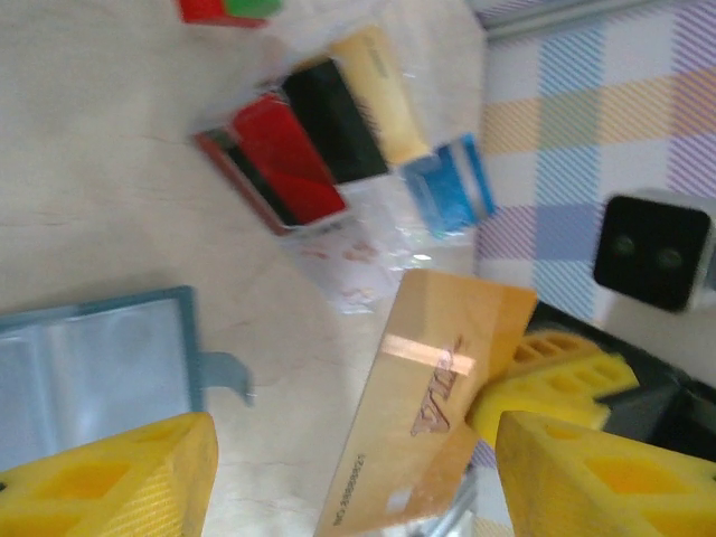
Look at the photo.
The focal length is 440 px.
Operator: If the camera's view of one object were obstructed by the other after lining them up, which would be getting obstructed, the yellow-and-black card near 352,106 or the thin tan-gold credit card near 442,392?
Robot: The yellow-and-black card
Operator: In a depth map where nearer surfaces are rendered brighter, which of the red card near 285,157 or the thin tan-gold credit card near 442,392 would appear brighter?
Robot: The thin tan-gold credit card
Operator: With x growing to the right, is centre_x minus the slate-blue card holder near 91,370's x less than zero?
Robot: No
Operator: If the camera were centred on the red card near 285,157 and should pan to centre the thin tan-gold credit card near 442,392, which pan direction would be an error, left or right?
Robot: Left
